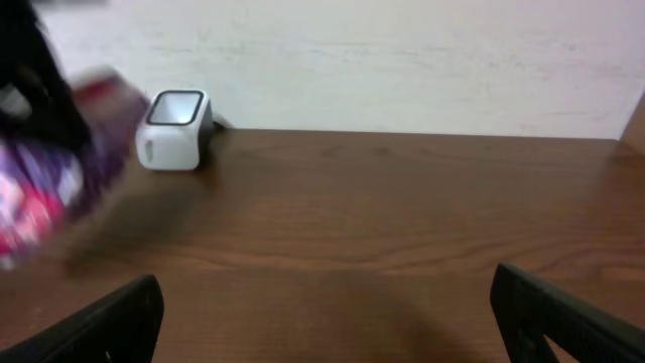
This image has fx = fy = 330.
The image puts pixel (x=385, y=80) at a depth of 0.567 m.
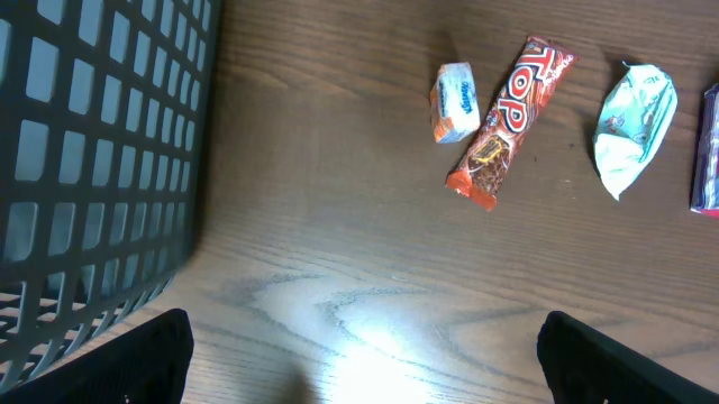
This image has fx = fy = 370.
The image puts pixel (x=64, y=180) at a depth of 0.175 m.
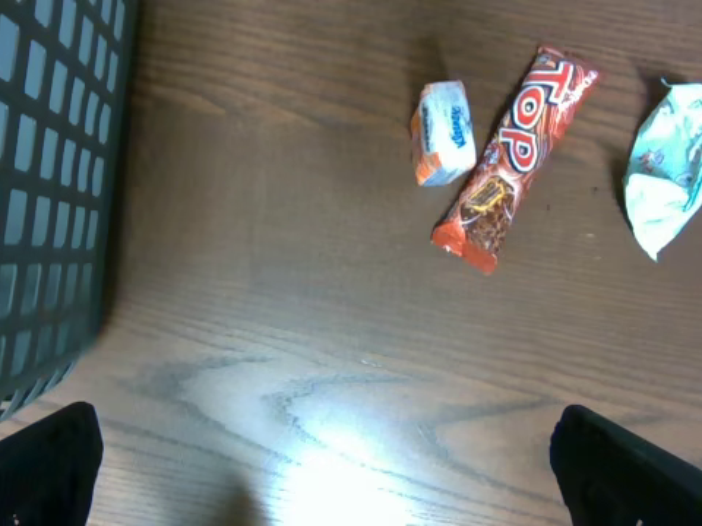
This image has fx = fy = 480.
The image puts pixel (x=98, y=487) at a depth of 0.357 m.
